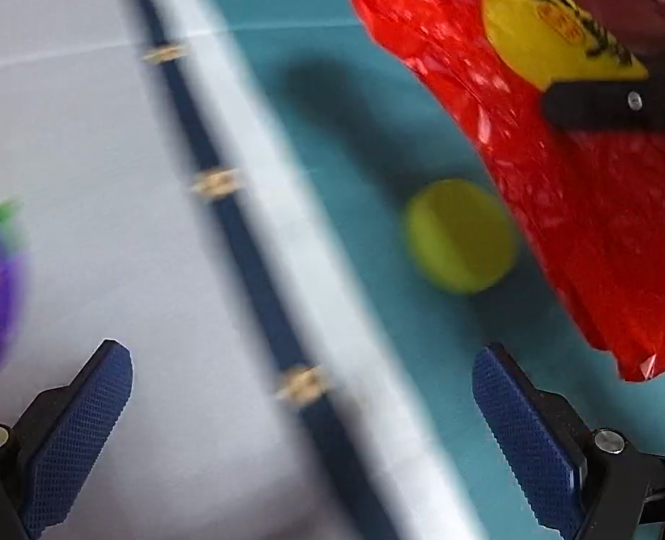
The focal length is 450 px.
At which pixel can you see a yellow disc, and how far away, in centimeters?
(460, 235), 19.5 centimeters

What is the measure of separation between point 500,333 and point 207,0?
0.255 meters

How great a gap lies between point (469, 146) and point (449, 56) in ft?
0.315

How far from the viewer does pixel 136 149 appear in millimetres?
176

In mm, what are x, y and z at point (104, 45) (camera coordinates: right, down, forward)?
(-122, -120, 195)

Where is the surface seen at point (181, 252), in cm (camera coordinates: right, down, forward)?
(-5.8, -0.6, 16.4)

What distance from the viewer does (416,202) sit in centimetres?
20.0

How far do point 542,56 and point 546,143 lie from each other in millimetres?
34

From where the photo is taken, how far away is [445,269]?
19.0 centimetres

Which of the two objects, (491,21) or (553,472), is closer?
(553,472)

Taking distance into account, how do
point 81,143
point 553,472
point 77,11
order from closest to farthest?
point 553,472 → point 81,143 → point 77,11

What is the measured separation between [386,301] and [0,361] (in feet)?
0.497

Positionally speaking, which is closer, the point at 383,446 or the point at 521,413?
the point at 521,413

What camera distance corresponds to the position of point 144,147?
0.178 meters

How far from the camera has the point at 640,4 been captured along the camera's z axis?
3.279ft

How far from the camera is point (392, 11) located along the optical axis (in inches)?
5.99

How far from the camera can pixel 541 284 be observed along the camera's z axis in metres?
0.213

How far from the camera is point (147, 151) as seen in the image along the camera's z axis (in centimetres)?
17.7
